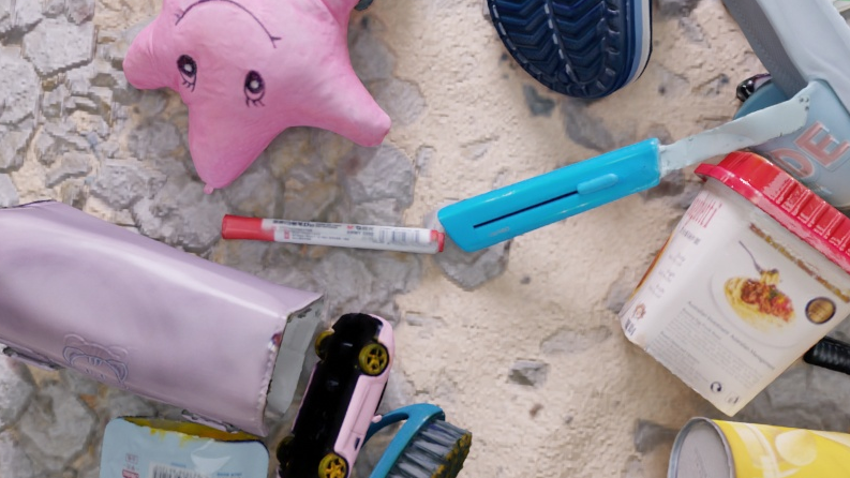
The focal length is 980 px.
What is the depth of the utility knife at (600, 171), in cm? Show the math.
Opposite edges: (445, 232), (808, 113)
Physical size parallel to the image plane ≈ 22.5 cm
Size in pixels = √((808 - 445)² + (232 - 113)²) = 382 px
Depth = focal length · physical size / size in pixels = 980 · 22.5 / 382 = 57.7 cm
